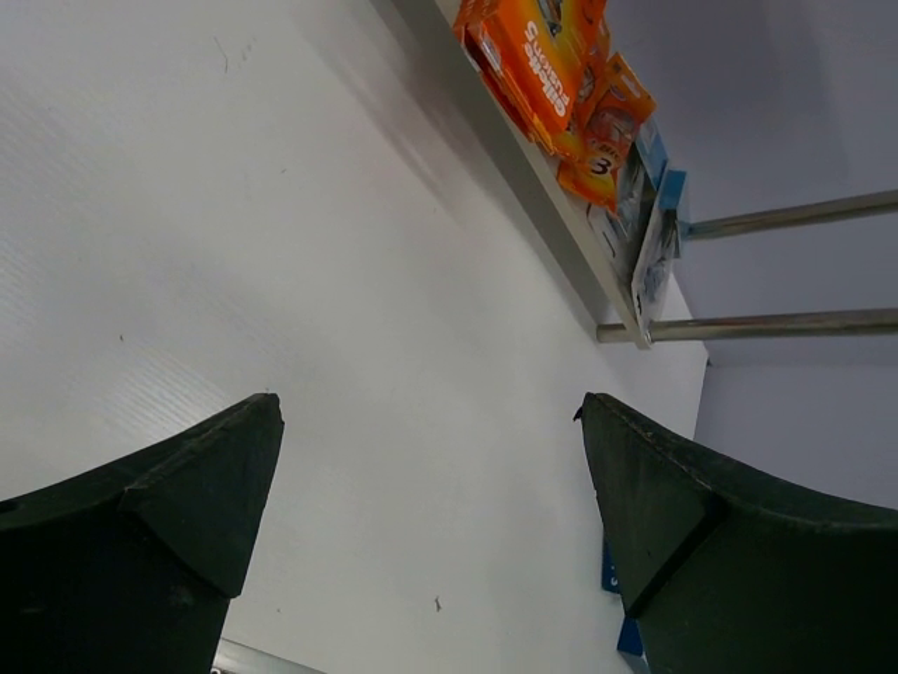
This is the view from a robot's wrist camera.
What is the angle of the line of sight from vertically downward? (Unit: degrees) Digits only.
50
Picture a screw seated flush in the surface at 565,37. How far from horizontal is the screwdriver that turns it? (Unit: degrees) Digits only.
90
